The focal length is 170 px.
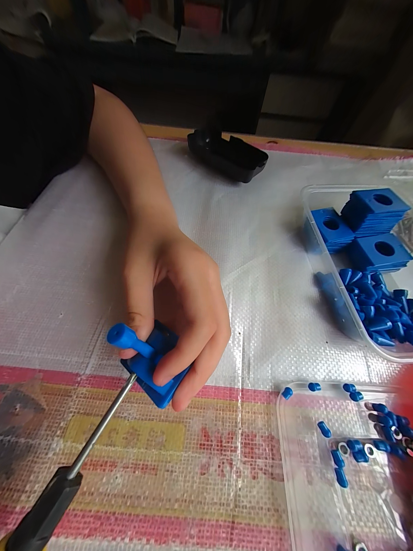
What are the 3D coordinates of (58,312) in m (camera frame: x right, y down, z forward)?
(-0.122, 0.031, 0.143)

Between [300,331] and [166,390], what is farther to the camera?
[300,331]

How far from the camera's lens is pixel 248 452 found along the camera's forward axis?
0.366ft

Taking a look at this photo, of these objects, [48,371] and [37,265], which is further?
[37,265]

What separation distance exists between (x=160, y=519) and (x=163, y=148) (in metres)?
0.37

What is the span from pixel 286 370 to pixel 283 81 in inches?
45.46

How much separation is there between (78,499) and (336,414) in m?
0.17

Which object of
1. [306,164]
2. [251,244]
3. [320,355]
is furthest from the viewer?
[306,164]

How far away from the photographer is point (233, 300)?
6.17 inches

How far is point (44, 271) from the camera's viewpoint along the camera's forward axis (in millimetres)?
161

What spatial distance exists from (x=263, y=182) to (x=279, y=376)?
0.745 feet

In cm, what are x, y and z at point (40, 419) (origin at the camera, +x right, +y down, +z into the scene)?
(-10.8, 9.3, 11.3)

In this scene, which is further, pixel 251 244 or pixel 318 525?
pixel 251 244

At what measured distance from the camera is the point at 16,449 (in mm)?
105

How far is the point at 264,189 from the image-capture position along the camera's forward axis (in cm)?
22.9

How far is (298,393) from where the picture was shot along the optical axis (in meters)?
0.13

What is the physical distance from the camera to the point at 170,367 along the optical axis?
86 mm

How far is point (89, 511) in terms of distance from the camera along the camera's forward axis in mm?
97

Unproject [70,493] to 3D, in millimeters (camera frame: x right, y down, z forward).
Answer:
(-57, 90, 72)

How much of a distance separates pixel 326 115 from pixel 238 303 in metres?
1.29

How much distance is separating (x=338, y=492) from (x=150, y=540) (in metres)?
0.11

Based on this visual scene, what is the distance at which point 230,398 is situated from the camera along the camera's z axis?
0.412 feet

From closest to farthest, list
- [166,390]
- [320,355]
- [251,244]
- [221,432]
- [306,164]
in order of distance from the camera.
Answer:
1. [166,390]
2. [221,432]
3. [320,355]
4. [251,244]
5. [306,164]
